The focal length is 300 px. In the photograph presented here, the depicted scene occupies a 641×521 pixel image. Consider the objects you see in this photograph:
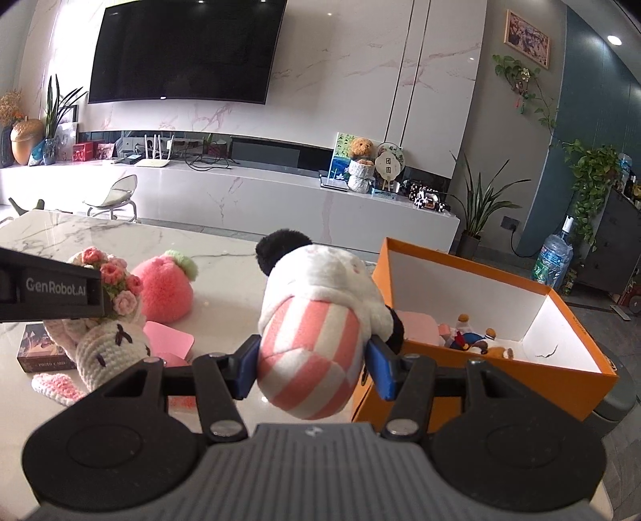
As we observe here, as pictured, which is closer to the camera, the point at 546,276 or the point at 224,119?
the point at 224,119

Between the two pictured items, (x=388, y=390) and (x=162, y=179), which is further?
(x=162, y=179)

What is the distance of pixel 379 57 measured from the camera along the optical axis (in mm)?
1349

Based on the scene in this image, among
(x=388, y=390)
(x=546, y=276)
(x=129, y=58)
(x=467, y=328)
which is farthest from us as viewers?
(x=546, y=276)

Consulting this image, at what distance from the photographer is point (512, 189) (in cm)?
173.8

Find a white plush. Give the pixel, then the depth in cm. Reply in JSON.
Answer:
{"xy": [316, 316], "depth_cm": 11.5}

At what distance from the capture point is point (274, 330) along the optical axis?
11.5 cm

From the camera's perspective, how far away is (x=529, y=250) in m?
1.942

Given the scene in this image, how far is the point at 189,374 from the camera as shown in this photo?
8.3 centimetres

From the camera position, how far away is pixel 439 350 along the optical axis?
0.646 feet

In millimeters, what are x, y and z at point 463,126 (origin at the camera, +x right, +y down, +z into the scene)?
(905, -878, 1532)

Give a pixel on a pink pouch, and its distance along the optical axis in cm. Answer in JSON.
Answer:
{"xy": [168, 341], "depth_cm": 27.4}

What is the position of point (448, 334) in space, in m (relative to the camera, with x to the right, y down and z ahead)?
(0.159, 0.077, 0.330)

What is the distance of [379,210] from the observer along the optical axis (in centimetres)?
152.9

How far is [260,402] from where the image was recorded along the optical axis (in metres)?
0.262

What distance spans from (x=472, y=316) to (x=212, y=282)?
0.392 meters

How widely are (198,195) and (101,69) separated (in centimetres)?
113.0

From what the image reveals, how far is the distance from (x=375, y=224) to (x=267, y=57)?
1074 millimetres

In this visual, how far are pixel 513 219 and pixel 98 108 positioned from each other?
3.016 meters

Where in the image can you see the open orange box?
[513, 378]
